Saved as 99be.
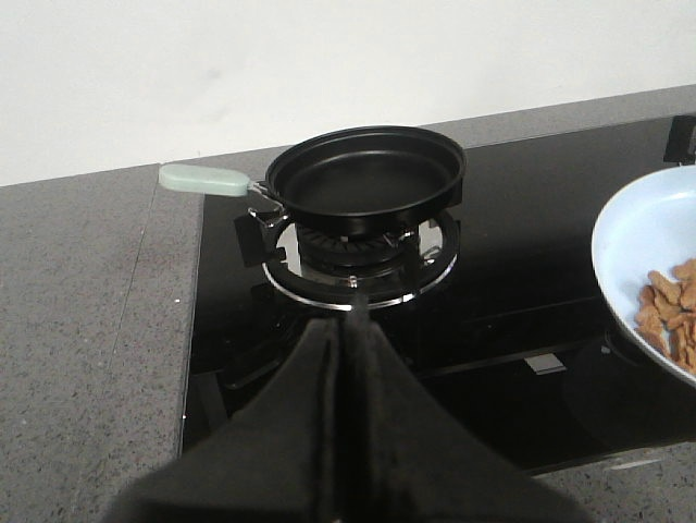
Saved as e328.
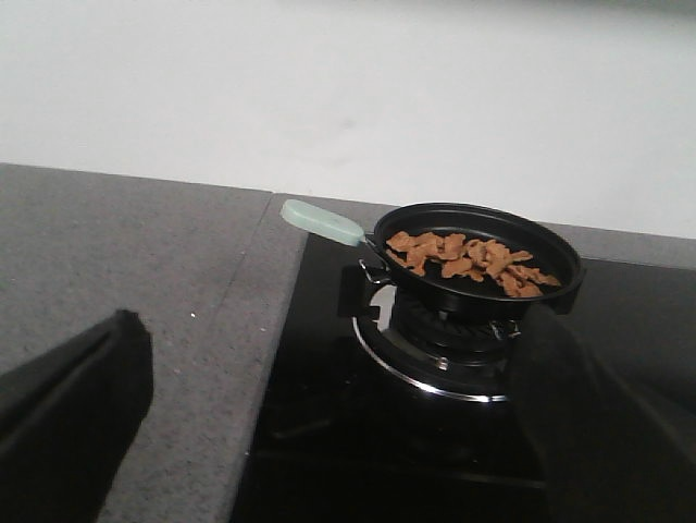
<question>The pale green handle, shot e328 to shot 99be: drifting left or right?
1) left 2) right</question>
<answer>1</answer>
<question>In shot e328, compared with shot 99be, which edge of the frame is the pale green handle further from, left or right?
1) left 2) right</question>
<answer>1</answer>
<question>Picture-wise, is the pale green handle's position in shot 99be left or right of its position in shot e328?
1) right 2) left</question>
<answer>2</answer>
